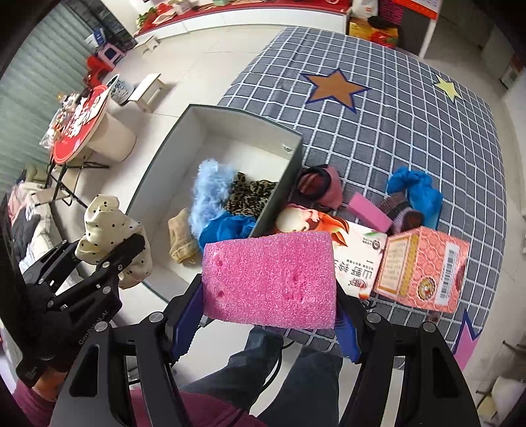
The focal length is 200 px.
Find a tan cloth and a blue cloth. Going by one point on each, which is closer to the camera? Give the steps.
Tan cloth: pixel (180, 239), depth ~ 29.8 cm
Blue cloth: pixel (226, 227), depth ~ 24.7 cm
Compare the depths: 24.7 < 29.8
Closer to the camera: blue cloth
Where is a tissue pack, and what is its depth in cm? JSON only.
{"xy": [358, 260], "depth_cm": 23.2}
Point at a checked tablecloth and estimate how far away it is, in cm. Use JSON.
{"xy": [410, 125], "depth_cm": 30.3}
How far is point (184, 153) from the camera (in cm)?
33.6
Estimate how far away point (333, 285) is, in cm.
8.2
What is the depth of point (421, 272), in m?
0.142
